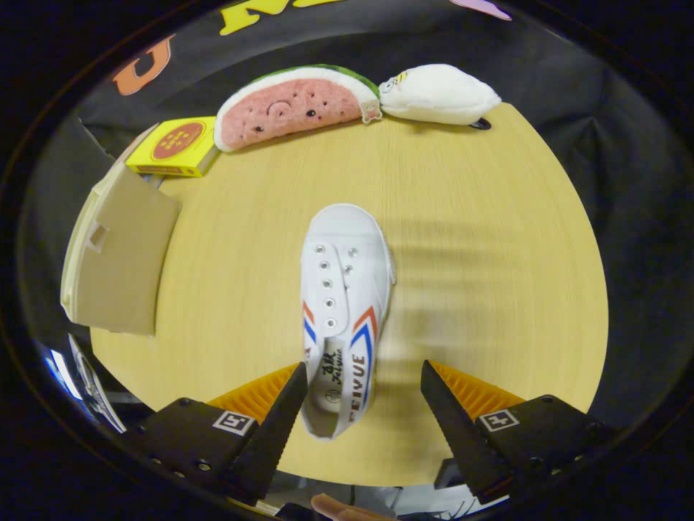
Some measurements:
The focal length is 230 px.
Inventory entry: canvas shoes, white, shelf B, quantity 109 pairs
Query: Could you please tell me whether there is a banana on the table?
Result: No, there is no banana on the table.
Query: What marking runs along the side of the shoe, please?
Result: Red and blue stripes
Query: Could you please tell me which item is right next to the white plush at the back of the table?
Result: The watermelon-slice plush
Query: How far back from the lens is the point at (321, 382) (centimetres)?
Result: 16.2 centimetres.
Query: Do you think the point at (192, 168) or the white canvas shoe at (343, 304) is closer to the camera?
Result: The white canvas shoe at (343, 304).
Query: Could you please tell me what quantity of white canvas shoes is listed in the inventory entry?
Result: 109 pairs
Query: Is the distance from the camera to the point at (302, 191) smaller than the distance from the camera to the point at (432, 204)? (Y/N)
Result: N.
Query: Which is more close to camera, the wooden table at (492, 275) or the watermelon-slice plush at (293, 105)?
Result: The wooden table.
